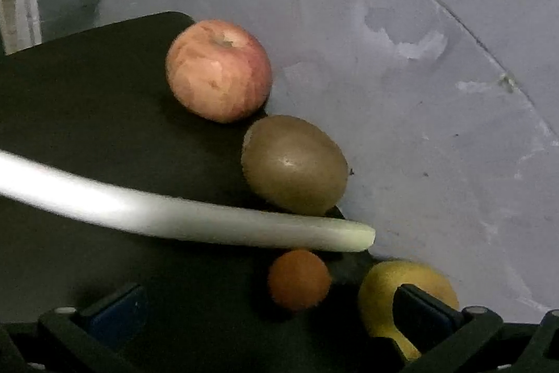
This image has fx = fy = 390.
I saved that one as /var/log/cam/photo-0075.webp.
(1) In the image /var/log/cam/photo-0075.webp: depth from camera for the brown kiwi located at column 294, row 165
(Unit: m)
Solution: Roughly 0.208 metres.
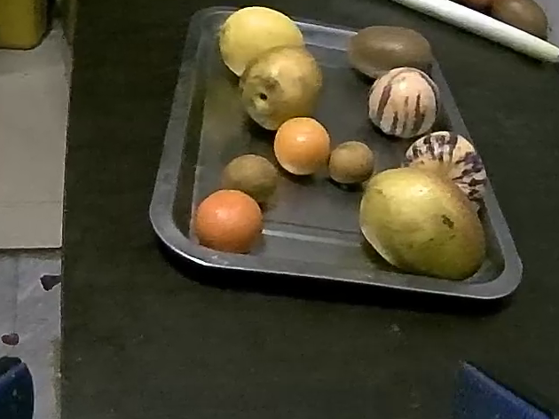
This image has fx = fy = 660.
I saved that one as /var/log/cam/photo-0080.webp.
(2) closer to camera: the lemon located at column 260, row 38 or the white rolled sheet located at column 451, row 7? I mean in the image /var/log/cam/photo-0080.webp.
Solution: The lemon.
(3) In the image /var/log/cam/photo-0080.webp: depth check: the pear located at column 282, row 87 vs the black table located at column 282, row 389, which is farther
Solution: The pear.
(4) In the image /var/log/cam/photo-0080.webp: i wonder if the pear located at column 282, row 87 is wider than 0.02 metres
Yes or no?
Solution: Yes.
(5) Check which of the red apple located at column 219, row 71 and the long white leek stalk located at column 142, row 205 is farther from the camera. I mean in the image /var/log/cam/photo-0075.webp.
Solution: The red apple.
